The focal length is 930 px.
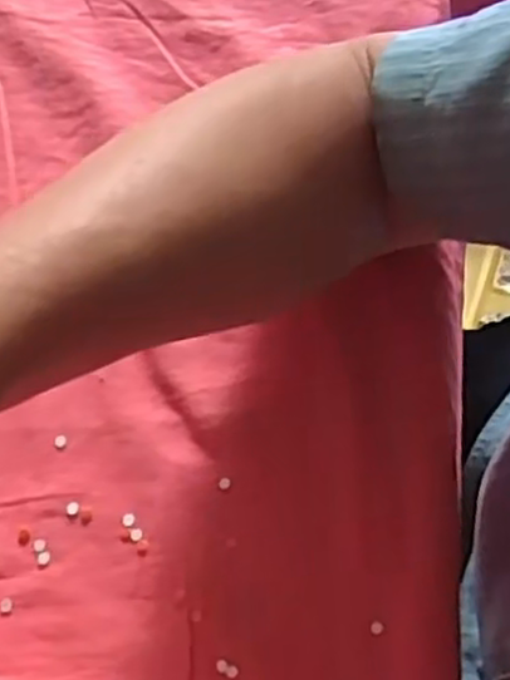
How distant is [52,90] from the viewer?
1.648 feet

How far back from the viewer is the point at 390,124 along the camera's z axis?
1.189 feet

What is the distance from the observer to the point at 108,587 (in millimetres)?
428

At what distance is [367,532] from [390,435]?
4.6 cm

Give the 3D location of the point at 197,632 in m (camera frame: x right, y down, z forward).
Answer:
(-0.024, 0.128, 0.416)

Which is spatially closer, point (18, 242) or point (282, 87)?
point (18, 242)

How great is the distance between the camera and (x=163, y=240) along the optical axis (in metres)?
0.317

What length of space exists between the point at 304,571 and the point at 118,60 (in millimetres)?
284

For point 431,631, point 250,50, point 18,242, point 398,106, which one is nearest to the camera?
point 18,242

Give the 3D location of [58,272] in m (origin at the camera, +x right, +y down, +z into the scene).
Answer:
(-0.057, -0.020, 0.283)

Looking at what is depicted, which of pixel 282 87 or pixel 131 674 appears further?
pixel 131 674

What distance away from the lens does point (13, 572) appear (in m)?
0.437

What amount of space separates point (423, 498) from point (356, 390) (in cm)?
6.0

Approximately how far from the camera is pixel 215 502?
1.427 feet

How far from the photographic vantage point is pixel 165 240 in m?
0.317

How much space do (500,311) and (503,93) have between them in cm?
42.2

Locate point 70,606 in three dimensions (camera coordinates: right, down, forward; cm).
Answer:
(-8.0, 11.8, 42.9)

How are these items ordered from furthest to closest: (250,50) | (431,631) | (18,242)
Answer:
(250,50)
(431,631)
(18,242)

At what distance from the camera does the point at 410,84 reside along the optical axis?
35.3cm

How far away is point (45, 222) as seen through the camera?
299 mm

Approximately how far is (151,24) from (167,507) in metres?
0.259

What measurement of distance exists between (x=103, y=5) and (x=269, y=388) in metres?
0.236
